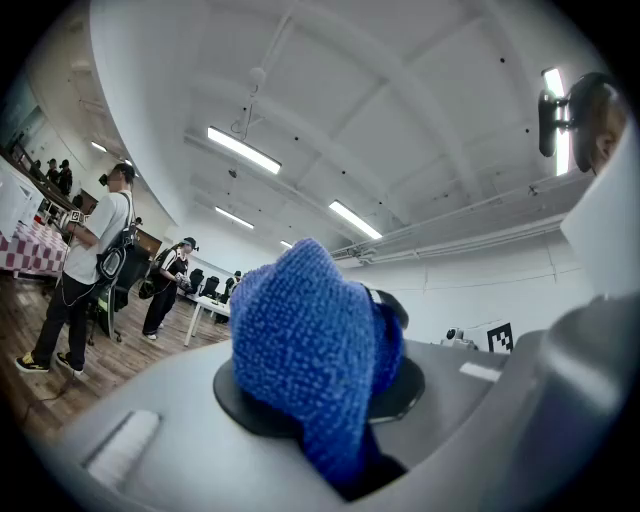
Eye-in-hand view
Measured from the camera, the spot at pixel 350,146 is 2.3m away.
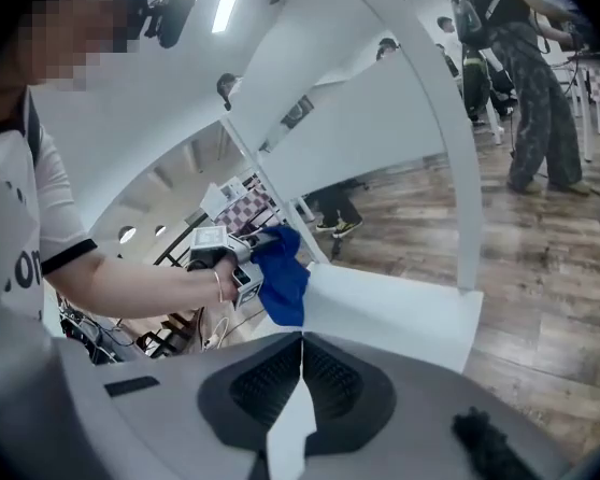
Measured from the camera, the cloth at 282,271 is 0.3m away.
